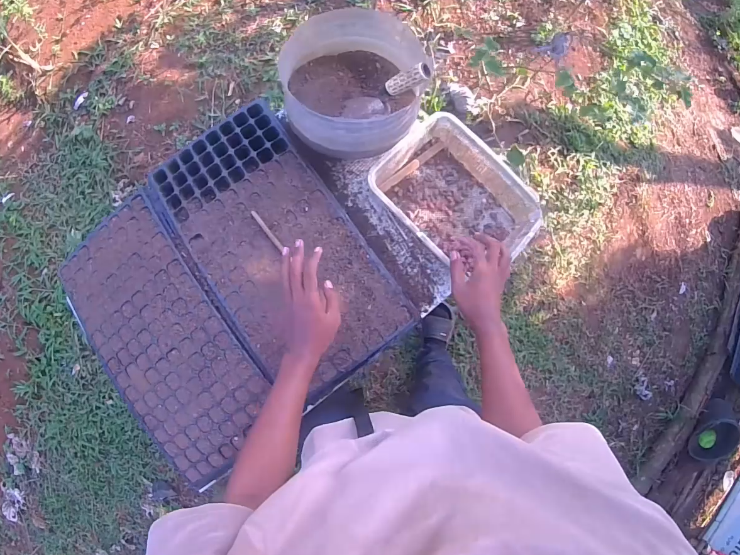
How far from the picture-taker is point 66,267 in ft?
2.01

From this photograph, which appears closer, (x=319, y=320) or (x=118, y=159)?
(x=319, y=320)

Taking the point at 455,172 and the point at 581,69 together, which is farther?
the point at 581,69

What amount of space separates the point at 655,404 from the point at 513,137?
1527 millimetres

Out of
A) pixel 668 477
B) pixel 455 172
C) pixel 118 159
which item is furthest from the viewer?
pixel 668 477

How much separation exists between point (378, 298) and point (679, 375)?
6.359ft

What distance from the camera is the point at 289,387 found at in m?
0.48

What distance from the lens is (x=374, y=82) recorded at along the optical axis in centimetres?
68.4

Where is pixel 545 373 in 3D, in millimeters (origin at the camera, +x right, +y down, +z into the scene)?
(752, 412, 1499)

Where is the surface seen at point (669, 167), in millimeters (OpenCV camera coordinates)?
(1726, -644, 1668)

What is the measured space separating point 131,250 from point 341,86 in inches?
19.88

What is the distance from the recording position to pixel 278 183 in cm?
66.5

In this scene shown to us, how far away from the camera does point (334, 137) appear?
1.980 feet

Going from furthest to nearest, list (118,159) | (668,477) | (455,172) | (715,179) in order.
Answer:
(715,179) → (668,477) → (118,159) → (455,172)

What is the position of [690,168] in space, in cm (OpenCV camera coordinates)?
(196.4, -68.4, 168.9)

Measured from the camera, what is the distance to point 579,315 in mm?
1490

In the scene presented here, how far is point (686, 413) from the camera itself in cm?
138.8

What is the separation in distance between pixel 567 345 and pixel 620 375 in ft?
1.25

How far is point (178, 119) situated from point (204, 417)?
123.8cm

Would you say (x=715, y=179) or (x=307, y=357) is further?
(x=715, y=179)

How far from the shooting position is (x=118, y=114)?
1289 mm

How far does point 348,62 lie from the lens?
0.69 m

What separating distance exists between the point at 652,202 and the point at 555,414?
1227 mm
